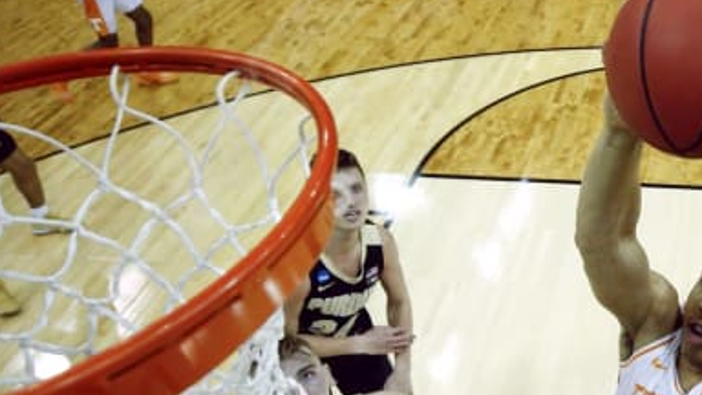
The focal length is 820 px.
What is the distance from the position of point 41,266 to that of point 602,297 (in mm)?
3458

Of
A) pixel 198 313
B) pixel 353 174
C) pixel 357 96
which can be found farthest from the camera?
pixel 357 96

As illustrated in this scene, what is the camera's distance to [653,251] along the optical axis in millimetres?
3876

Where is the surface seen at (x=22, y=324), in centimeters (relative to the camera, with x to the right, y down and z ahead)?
(-153, 60, 410)

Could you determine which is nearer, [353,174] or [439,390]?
[353,174]

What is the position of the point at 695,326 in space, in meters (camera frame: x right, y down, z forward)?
(0.73, 0.27, 1.67)

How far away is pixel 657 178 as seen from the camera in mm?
4395

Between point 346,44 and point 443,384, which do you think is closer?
point 443,384

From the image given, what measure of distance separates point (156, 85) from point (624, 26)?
491 centimetres

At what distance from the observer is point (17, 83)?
6.88 feet

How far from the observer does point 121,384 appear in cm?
115

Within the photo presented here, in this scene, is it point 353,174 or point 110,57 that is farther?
point 353,174

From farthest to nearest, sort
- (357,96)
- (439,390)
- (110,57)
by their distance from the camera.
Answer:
(357,96) → (439,390) → (110,57)

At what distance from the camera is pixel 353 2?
6864 millimetres

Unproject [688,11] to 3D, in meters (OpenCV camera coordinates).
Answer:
(0.61, -0.34, 1.43)

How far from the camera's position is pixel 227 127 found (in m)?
5.42

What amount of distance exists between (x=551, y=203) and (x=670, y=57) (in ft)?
9.84

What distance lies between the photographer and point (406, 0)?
267 inches

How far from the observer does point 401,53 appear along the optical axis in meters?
6.01

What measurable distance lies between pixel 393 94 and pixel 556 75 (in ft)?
3.68

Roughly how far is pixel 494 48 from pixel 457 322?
280cm

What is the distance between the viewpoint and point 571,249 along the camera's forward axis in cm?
401

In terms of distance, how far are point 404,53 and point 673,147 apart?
4664 mm
